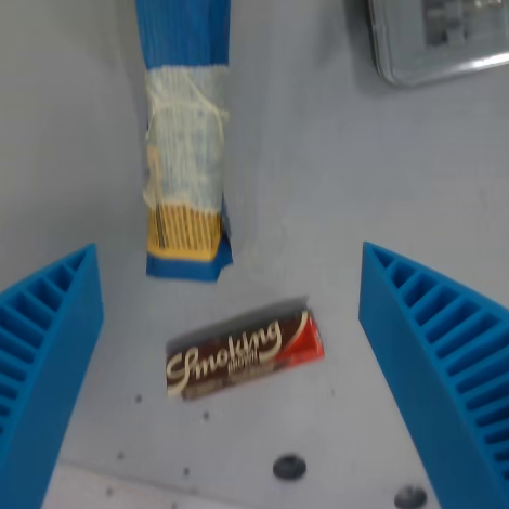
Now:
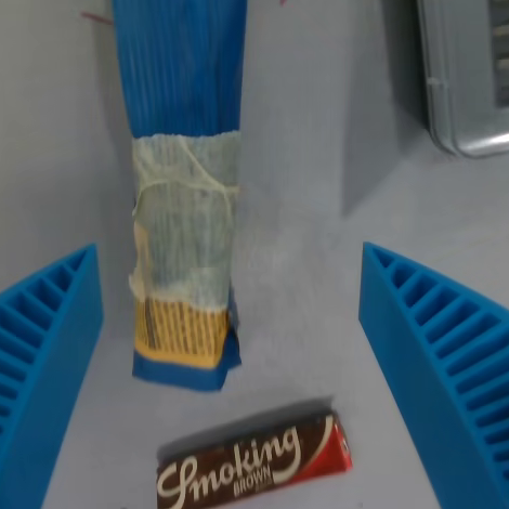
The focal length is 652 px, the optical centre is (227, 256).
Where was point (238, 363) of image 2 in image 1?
[231, 262]
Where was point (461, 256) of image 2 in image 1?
[408, 174]
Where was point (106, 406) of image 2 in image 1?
[124, 306]
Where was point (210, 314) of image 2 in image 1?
[207, 214]
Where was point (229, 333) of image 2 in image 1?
[222, 236]
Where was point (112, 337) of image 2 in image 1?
[128, 246]
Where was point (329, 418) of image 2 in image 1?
[305, 313]
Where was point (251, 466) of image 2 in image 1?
[242, 351]
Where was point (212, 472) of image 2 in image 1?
[211, 356]
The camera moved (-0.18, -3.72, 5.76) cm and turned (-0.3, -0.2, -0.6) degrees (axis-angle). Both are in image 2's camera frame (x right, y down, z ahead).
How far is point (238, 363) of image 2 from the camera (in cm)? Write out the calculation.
In image 1: (231, 262)
Lens distortion: small
Without the rotation = (231, 262) rotated by (0.3, 0.2, 0.6) degrees = (233, 259)
Parallax in y = 259 - 363 = -104 px
Pixels from centre = 259 - 256 = 3 px
Depth = (focal length × move down - pixels from centre × move ahead) / parallax = (652 × (-3.72) - 3 × 5.76) / (-104) = (-2425.44 - 17.28) / (-104) = -2442.72 / (-104) = 23.5 cm
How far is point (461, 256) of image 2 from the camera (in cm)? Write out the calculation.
In image 1: (408, 174)
Lens distortion: small
Without the rotation = (408, 174) rotated by (0.3, 0.2, 0.6) degrees = (411, 172)
Parallax in y = 172 - 256 = -84 px
Pixels from centre = 172 - 256 = -84 px
Depth = (focal length × move down - pixels from centre × move ahead) / parallax = (652 × (-3.72) - (-84) × 5.76) / (-84) = (-2425.44 - (-483.84)) / (-84) = -1941.6 / (-84) = 23.1 cm
